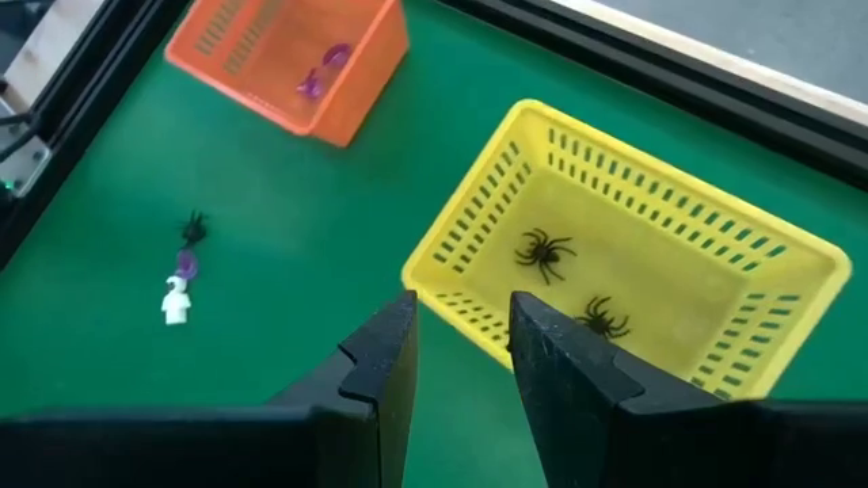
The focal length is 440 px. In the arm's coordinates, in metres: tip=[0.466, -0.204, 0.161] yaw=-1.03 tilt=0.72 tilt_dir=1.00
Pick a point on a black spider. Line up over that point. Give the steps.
Black spider: pixel (540, 255)
Spot straight below the gripper: (549, 344)
Error right in the picture ≈ -0.002 m
Error up in the picture ≈ 0.050 m
Picture right, in the arm's axes = (cos(yaw), sin(yaw)) = (cos(-1.03), sin(-1.03)) = (0.515, -0.857)
Picture up, in the arm's axes = (-sin(yaw), cos(yaw)) = (0.857, 0.515)
Move = error right · picture right + error up · picture up = -0.002 · (0.515, -0.857) + 0.050 · (0.857, 0.515) = (0.042, 0.027) m
Goal = tip + move = (0.466, -0.204) + (0.042, 0.027) = (0.508, -0.177) m
Distance to move = √(0.042² + 0.027²) = 0.050 m
Already lined up (within 0.02 m)? 0.050 ≥ 0.02, so no
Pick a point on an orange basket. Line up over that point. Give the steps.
Orange basket: pixel (300, 56)
Spot straight below the gripper: (549, 344)
Error right in the picture ≈ -0.173 m
Error up in the picture ≈ 0.221 m
Picture right, in the arm's axes = (cos(yaw), sin(yaw)) = (cos(-1.03), sin(-1.03)) = (0.515, -0.857)
Picture up, in the arm's axes = (-sin(yaw), cos(yaw)) = (0.857, 0.515)
Move = error right · picture right + error up · picture up = -0.173 · (0.515, -0.857) + 0.221 · (0.857, 0.515) = (0.100, 0.262) m
Goal = tip + move = (0.466, -0.204) + (0.100, 0.262) = (0.566, 0.058) m
Distance to move = √(0.100² + 0.262²) = 0.280 m
Already lined up (within 0.02 m)? 0.280 ≥ 0.02, so no
